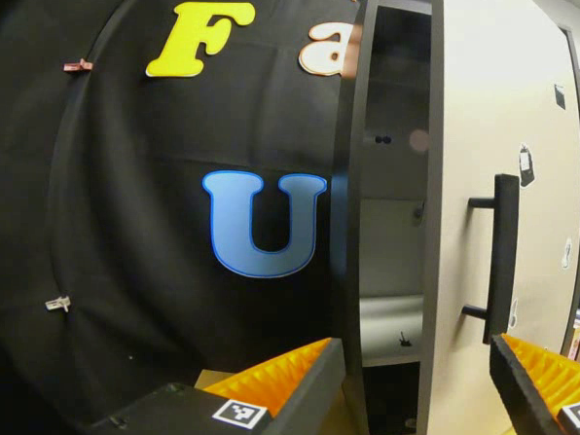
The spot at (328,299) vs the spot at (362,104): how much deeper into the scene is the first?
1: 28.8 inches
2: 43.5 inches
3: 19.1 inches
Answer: 3
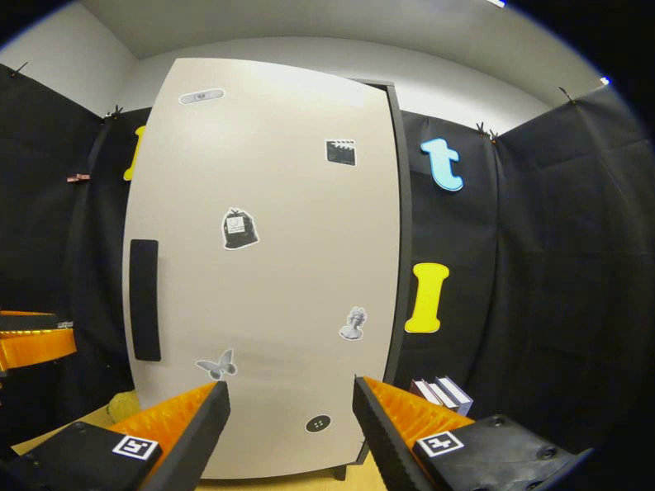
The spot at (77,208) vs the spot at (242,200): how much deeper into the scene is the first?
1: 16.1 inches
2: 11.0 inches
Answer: 1
